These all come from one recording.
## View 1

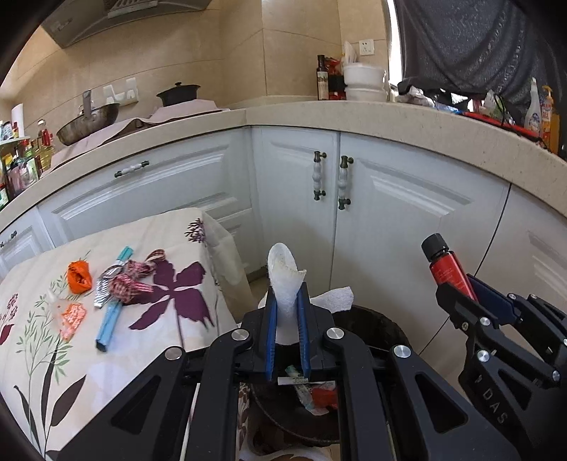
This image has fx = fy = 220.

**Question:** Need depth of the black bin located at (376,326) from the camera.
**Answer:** 364 millimetres

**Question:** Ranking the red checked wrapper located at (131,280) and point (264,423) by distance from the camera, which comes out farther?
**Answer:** point (264,423)

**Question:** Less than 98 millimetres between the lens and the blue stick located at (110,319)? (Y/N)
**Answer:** N

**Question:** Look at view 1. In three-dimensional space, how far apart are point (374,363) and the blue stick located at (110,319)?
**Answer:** 236 millimetres

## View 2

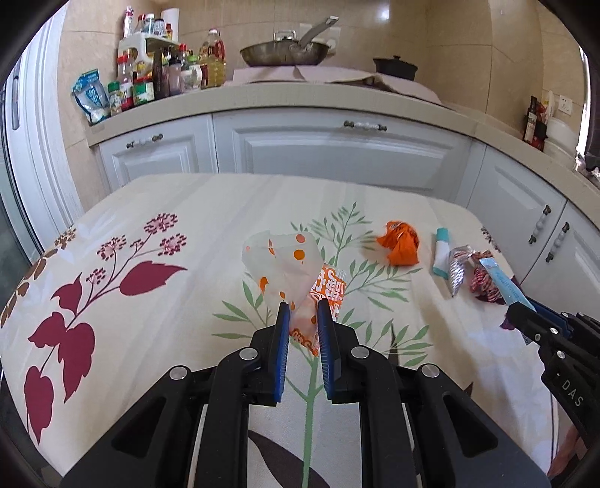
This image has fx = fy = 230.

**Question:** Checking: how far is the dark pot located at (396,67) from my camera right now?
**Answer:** 599 millimetres

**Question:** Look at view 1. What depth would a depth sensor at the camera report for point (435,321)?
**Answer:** 345 millimetres

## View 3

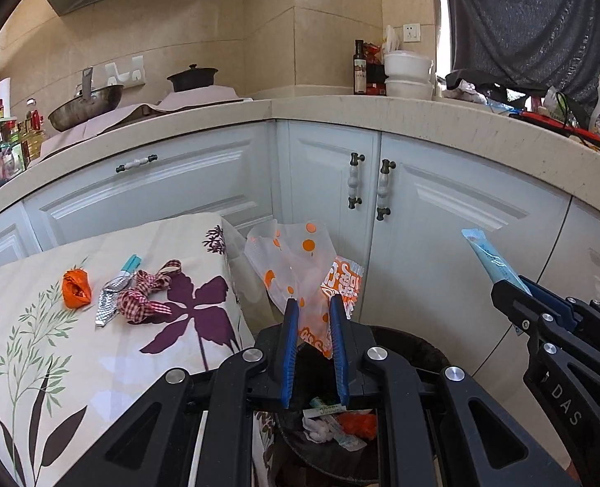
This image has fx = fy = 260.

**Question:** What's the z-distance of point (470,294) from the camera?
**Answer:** 350 millimetres

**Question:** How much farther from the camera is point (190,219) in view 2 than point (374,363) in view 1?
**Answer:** 226 millimetres

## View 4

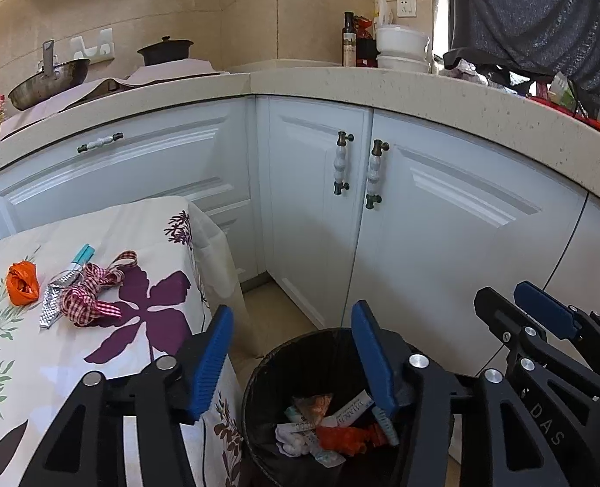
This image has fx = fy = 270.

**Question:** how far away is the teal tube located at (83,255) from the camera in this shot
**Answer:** 222 millimetres

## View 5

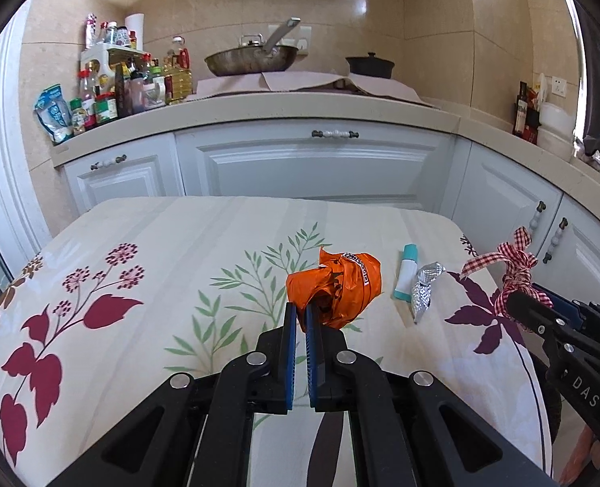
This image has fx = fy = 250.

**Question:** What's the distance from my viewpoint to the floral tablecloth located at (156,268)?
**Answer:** 263 millimetres

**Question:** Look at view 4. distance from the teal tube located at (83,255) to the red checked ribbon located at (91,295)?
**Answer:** 90 millimetres

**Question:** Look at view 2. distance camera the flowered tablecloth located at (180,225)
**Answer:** 277 millimetres

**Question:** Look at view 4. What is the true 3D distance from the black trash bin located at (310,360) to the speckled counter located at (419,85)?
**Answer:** 415 millimetres

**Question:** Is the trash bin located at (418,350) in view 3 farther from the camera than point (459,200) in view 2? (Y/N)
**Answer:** N

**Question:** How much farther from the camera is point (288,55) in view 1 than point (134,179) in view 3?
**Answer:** 109 millimetres

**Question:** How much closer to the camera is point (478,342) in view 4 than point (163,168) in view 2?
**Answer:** 182 millimetres

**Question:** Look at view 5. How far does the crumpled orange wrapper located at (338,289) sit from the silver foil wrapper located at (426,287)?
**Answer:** 162 millimetres

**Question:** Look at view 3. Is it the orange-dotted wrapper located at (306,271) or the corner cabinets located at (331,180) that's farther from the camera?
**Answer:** the corner cabinets

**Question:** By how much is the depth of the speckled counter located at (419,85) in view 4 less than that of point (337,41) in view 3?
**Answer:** 445 millimetres

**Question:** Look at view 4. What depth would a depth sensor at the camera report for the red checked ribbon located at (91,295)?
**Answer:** 168 millimetres

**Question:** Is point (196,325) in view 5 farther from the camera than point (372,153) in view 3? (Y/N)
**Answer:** N

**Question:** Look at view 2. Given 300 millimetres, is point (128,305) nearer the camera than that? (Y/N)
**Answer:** Y

